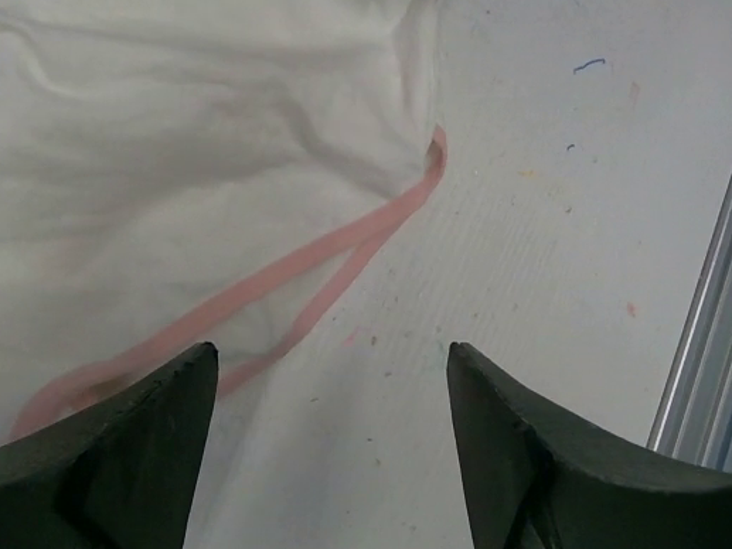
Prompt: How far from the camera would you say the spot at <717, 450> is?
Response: 32.9 centimetres

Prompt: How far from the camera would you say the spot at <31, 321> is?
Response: 16.7 centimetres

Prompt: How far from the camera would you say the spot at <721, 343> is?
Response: 33.1 centimetres

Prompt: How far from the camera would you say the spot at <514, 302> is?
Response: 25.8 centimetres

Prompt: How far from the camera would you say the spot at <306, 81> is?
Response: 20.3 centimetres

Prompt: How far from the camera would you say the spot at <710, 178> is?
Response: 32.6 centimetres

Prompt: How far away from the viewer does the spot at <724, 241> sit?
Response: 33.2 centimetres

